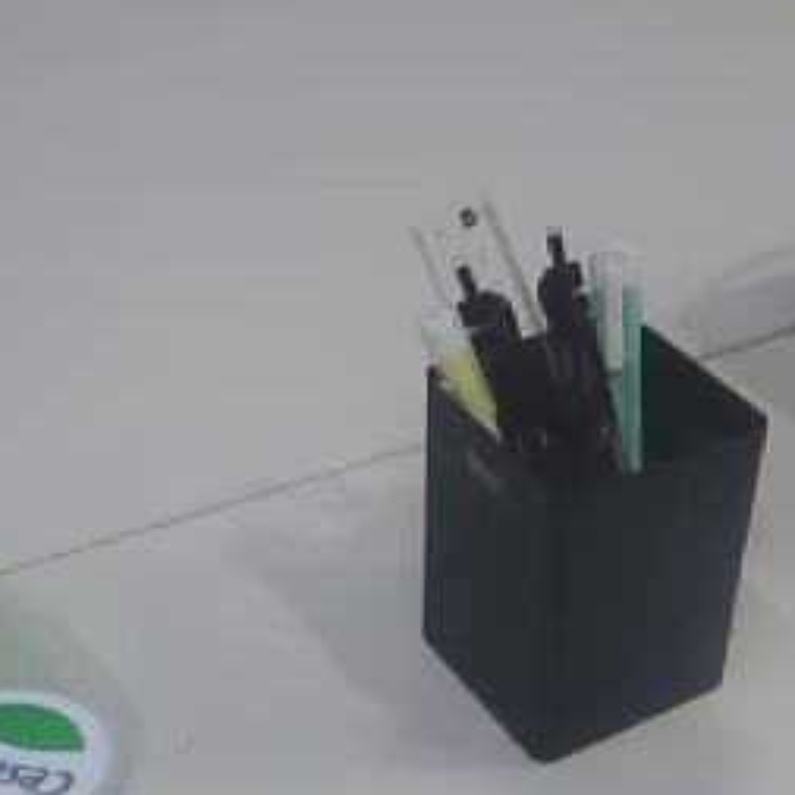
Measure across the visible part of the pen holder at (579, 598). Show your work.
Real size: about 9.8 cm
Edge pixels: (425, 545), (743, 545)
Size in pixels = 743 - 425 = 318 px
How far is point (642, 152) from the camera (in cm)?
81.4
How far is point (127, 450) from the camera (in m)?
0.588
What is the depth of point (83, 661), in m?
0.497
